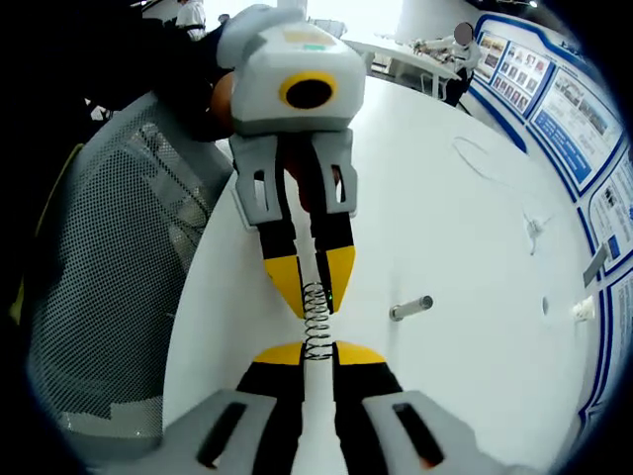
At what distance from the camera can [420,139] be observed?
0.352 metres

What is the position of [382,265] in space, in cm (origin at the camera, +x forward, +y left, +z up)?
(22.0, -6.8, -2.3)

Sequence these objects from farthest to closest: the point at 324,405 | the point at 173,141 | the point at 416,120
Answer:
1. the point at 416,120
2. the point at 173,141
3. the point at 324,405

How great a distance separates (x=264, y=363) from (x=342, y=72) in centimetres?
13.6

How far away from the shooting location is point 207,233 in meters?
0.218

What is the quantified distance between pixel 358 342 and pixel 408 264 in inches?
4.14

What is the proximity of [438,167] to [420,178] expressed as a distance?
0.068 m

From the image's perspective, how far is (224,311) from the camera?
182mm

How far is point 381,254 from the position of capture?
225 millimetres

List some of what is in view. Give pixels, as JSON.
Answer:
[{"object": "mesh chair", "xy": [110, 298]}]

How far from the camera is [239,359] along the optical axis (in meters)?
0.163

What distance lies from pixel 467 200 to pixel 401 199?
5.67 inches

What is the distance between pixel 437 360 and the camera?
175 millimetres

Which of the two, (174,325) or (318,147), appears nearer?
(318,147)

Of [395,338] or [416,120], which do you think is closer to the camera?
[395,338]

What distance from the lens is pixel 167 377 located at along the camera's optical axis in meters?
0.139

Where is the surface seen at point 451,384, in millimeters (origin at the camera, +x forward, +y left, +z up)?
(161, -149, -159)

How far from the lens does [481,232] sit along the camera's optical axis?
0.854 ft
